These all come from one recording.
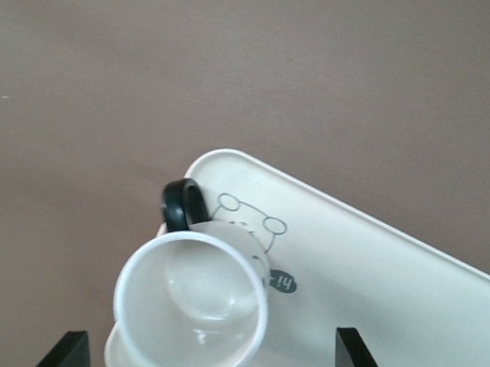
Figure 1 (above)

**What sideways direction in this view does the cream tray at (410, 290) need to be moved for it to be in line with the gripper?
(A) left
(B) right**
(A)

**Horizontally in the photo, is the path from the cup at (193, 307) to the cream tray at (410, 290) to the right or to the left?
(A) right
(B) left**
(A)

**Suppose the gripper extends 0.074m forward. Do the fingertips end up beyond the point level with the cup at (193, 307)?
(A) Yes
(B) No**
(B)

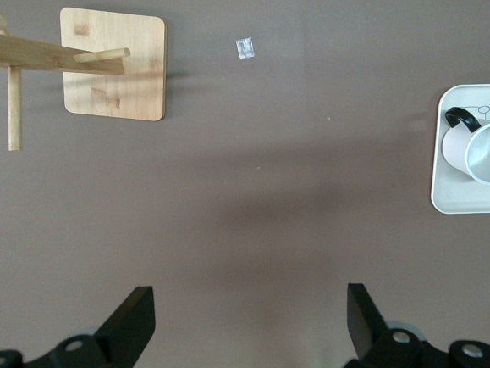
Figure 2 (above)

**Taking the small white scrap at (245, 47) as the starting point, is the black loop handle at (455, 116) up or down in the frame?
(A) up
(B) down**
(B)

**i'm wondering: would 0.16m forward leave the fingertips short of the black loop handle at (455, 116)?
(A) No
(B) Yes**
(B)

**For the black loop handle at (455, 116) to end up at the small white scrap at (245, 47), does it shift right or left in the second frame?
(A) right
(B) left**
(B)

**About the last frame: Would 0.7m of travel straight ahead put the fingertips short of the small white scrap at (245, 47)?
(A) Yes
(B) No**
(B)

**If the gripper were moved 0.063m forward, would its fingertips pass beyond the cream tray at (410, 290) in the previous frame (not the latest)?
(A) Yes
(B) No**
(B)

